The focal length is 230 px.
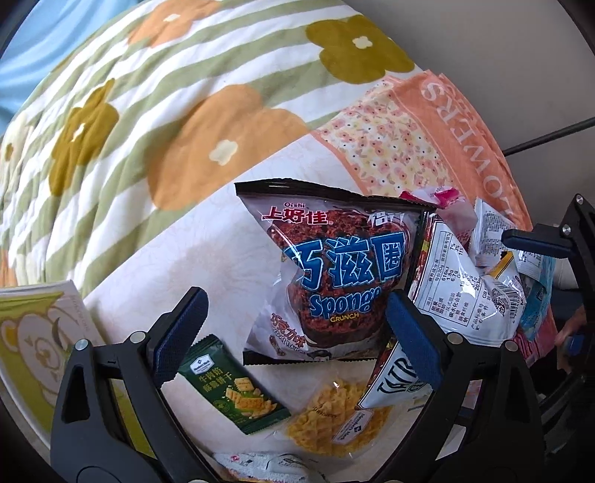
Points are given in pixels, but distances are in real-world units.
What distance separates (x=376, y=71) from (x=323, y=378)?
1.818 feet

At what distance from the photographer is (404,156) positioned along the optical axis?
0.630ft

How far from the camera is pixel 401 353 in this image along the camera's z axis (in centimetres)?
9.0

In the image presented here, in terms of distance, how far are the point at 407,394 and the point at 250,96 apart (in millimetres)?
459

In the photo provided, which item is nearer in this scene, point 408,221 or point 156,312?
point 408,221

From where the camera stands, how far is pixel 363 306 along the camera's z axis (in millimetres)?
100

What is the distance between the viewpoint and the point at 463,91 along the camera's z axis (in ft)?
1.546

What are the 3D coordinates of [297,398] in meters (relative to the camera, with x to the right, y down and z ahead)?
(0.000, 0.140, 0.150)

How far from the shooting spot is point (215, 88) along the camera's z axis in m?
0.361

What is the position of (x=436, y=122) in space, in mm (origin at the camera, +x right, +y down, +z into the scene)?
(156, -119, 203)

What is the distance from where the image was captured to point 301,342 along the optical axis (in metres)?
0.104

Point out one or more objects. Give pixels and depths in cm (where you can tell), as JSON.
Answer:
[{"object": "wrapped waffle", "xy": [334, 420], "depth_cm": 13.0}, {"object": "yellow-green cardboard box", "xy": [26, 341]}, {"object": "green cracker packet", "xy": [234, 386], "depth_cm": 13.9}, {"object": "dark red Sponge Crunch bag", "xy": [334, 275], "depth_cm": 9.9}]

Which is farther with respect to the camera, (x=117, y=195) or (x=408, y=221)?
(x=117, y=195)

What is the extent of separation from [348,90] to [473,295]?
445 mm

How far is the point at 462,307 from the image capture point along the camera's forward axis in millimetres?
80

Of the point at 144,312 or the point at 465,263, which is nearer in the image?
the point at 465,263

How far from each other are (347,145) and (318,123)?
0.723ft

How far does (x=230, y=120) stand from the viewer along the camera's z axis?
358 mm
